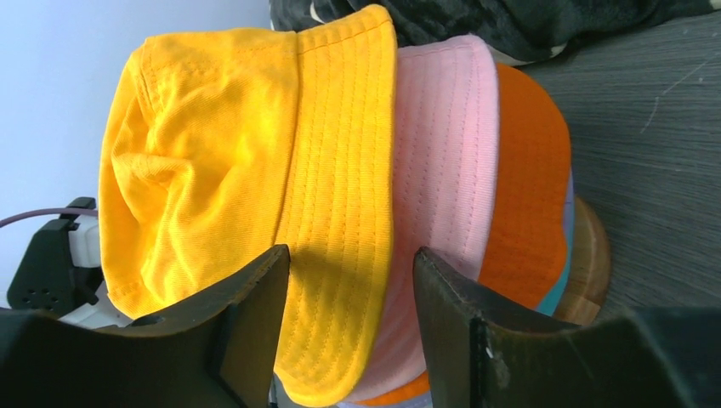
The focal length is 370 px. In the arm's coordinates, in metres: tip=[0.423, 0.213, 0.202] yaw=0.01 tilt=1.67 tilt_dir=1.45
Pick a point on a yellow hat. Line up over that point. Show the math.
Yellow hat: at (246, 161)
Spot straight below the gripper: (348, 253)
Gap right in the image ~ -0.011 m
Gap up in the image ~ 0.035 m
Image right, in the arm's axes = (cos(yaw), sin(yaw)) = (cos(0.01), sin(0.01)) = (1.000, 0.010)
Image up, in the arm's axes = (-sin(yaw), cos(yaw)) = (-0.010, 1.000)
Move = gap right * image right + gap up * image up = -0.011 * (1.000, 0.010) + 0.035 * (-0.010, 1.000) = (-0.011, 0.035) m
New position = tip + move = (0.423, 0.213) + (-0.011, 0.035) = (0.412, 0.248) m
Length of the move = sqrt((-0.011)**2 + 0.035**2) = 0.037 m
Lined up already (within 0.02 m)? 0.037 >= 0.02, so no
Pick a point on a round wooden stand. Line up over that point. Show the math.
Round wooden stand: at (589, 276)
Spot straight below the gripper: (348, 253)
Gap right in the image ~ 0.032 m
Gap up in the image ~ 0.047 m (measured parallel to the ground, though from here the point appears below the landing spot)
Image right, in the arm's axes = (cos(yaw), sin(yaw)) = (cos(0.01), sin(0.01)) = (1.000, 0.010)
Image up, in the arm's axes = (-sin(yaw), cos(yaw)) = (-0.010, 1.000)
Move = gap right * image right + gap up * image up = 0.032 * (1.000, 0.010) + 0.047 * (-0.010, 1.000) = (0.032, 0.047) m
New position = tip + move = (0.423, 0.213) + (0.032, 0.047) = (0.455, 0.260) m
Length of the move = sqrt(0.032**2 + 0.047**2) = 0.057 m
Lined up already (within 0.02 m)? 0.057 >= 0.02, so no
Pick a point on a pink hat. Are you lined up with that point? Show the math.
Pink hat: at (446, 88)
Spot straight below the gripper: (348, 253)
Gap right in the image ~ 0.064 m
Gap up in the image ~ 0.047 m
Image right, in the arm's axes = (cos(yaw), sin(yaw)) = (cos(0.01), sin(0.01)) = (1.000, 0.010)
Image up, in the arm's axes = (-sin(yaw), cos(yaw)) = (-0.010, 1.000)
Move = gap right * image right + gap up * image up = 0.064 * (1.000, 0.010) + 0.047 * (-0.010, 1.000) = (0.064, 0.048) m
New position = tip + move = (0.423, 0.213) + (0.064, 0.048) = (0.487, 0.261) m
Length of the move = sqrt(0.064**2 + 0.048**2) = 0.080 m
Lined up (within 0.02 m)? 0.080 >= 0.02, so no
